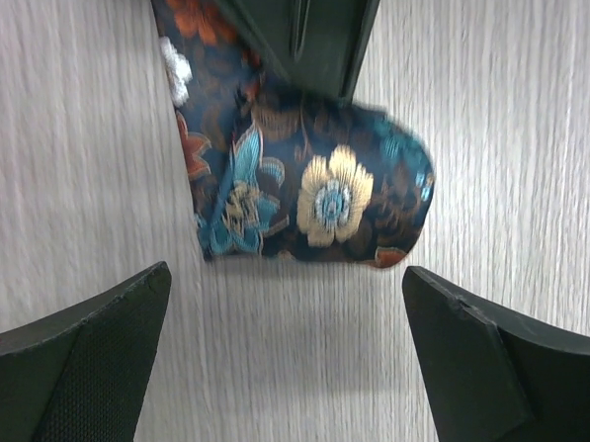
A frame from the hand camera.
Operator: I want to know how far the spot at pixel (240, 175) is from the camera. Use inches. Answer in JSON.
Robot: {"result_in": 4.2}
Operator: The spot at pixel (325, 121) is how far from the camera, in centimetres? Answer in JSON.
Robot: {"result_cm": 10.9}
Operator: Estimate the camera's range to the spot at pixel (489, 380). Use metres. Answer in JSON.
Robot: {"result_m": 0.087}
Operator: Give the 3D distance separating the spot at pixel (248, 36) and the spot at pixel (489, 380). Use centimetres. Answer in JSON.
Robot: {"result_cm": 12.3}
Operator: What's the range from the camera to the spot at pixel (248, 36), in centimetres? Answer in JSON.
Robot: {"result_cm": 13.0}
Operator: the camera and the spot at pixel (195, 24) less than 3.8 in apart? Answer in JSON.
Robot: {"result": false}
